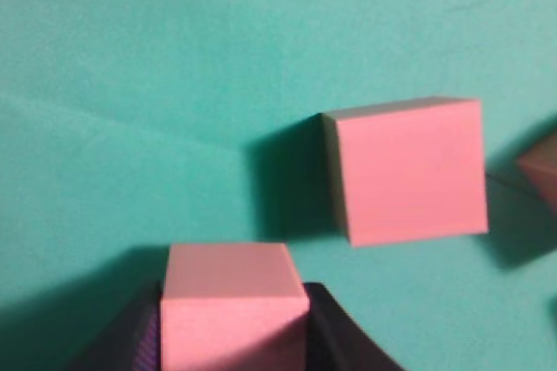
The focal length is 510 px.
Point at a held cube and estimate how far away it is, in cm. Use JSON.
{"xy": [231, 336], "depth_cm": 10.2}
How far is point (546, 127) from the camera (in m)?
0.14
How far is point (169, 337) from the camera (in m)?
0.10
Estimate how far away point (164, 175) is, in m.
0.15
